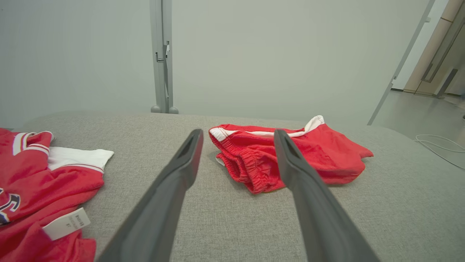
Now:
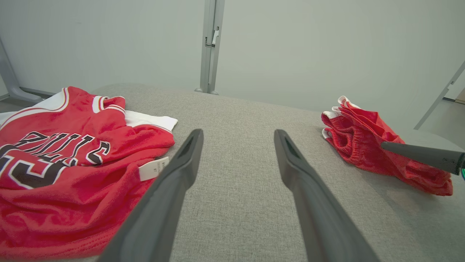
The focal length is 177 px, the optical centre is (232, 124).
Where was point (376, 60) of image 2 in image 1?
[325, 64]
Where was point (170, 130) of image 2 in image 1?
[101, 166]
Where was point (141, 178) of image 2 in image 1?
[52, 237]
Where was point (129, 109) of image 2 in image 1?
[57, 145]
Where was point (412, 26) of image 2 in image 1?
[352, 30]
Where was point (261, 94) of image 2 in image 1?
[221, 106]
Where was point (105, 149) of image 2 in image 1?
[15, 203]
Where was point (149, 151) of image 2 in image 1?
[68, 200]
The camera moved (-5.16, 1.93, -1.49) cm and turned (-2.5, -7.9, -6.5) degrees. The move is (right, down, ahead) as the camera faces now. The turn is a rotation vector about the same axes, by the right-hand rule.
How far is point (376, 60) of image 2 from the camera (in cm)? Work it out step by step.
Same point in image 1: (325, 64)
Lens distortion: small
Without the rotation = (325, 64) rotated by (2.5, 7.9, 6.5) degrees = (368, 63)
Disparity in x = 368 − 376 = -8 px, too small to triangulate
Estimated depth ≈ 62.8 cm
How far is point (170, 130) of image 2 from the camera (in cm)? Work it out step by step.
Same point in image 1: (101, 166)
Lens distortion: small
Without the rotation = (101, 166) rotated by (2.5, 7.9, 6.5) degrees = (133, 142)
Disparity in x = 133 − 170 = -37 px
Pixels from centre = 133 − 232 = -99 px
Depth = (focal length × move right − pixels from centre × move ahead) ÷ disparity = (177 × (-5.16) − (-99) × (-1.49)) ÷ (-37) = (-913.32 − 147.51) ÷ (-37) = -1060.83 ÷ (-37) = 28.7 cm
